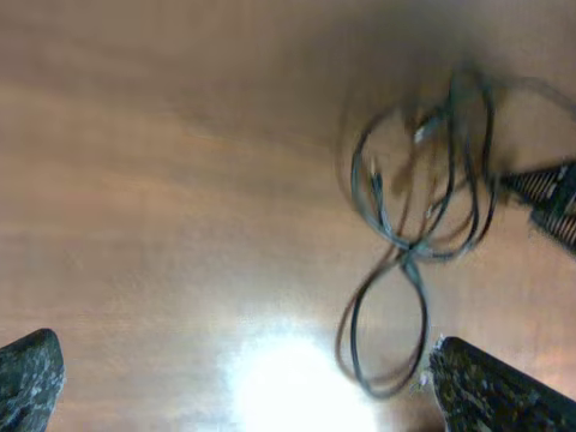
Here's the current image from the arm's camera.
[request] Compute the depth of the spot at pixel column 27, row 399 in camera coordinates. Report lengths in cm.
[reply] 7.6
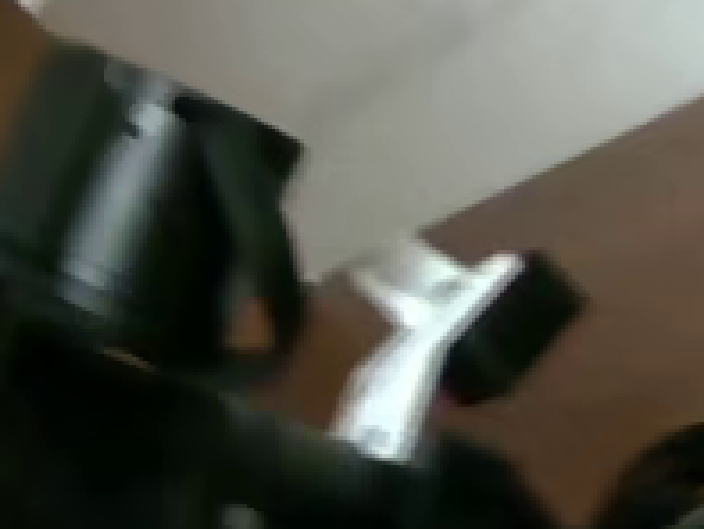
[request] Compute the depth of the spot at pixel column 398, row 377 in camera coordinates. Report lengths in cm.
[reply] 32.1
